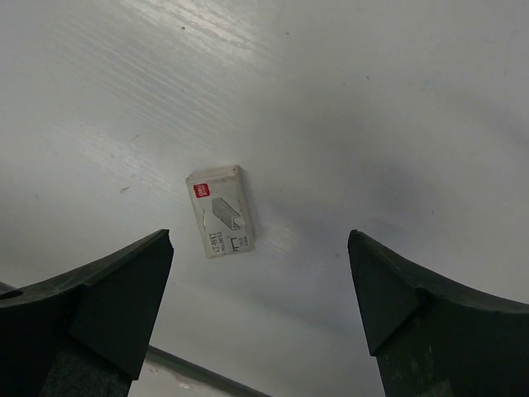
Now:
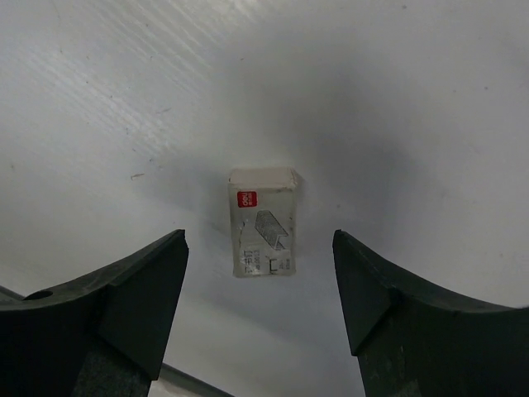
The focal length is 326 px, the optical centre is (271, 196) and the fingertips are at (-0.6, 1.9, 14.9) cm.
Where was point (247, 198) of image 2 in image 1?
[201, 190]
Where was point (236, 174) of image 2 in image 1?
[194, 173]
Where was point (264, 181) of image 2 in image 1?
[213, 174]
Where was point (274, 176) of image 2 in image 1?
[220, 170]
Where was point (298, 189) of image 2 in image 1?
[240, 178]
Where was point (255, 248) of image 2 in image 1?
[217, 230]
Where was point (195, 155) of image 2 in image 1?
[163, 166]
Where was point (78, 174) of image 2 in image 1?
[82, 195]
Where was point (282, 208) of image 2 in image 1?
[229, 193]
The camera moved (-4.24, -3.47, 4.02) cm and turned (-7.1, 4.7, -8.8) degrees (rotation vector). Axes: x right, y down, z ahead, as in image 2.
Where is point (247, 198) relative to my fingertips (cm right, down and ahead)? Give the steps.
In image 1: (201, 190)
Lens distortion: small
With the camera's turn undone = (201, 190) rotated by (7.1, -4.7, 8.8) degrees = (176, 136)
Disparity in x = 176 - 247 = -71 px
Pixels from centre = 176 - 271 = -95 px
Depth = (focal length · move right - pixels from centre · move ahead) / disparity = (326 · (-4.24) - (-95) · 4.02) / (-71) = (-1382.24 - (-381.9)) / (-71) = -1000.34 / (-71) = 14.1 cm
Right of the camera = (x - centre x) · depth / focal length = (247 - 271) · 14.1 / 326 = -1.0 cm
Down from the camera = (y - centre y) · depth / focal length = (198 - 196) · 14.1 / 326 = 0.1 cm
From the fingertips = (right, down, depth) - fingertips = (-1.0, 0.1, 14.1) - (-0.6, 1.9, 14.9) = (-0.4, -1.8, -0.8) cm
Between the fingers? maybe
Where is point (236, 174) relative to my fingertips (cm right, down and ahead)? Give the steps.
In image 1: (194, 173)
Lens distortion: small
With the camera's turn undone = (194, 173) rotated by (7.1, -4.7, 8.8) degrees = (171, 117)
Disparity in x = 171 - 236 = -65 px
Pixels from centre = 171 - 271 = -100 px
Depth = (focal length · move right - pixels from centre · move ahead) / disparity = (326 · (-4.24) - (-100) · 4.02) / (-65) = (-1382.24 - (-402)) / (-65) = -980.24 / (-65) = 15.1 cm
Right of the camera = (x - centre x) · depth / focal length = (236 - 271) · 15.1 / 326 = -1.6 cm
Down from the camera = (y - centre y) · depth / focal length = (174 - 196) · 15.1 / 326 = -1.0 cm
From the fingertips = (right, down, depth) - fingertips = (-1.6, -1.0, 15.1) - (-0.6, 1.9, 14.9) = (-1.0, -2.9, 0.2) cm
Between the fingers? no
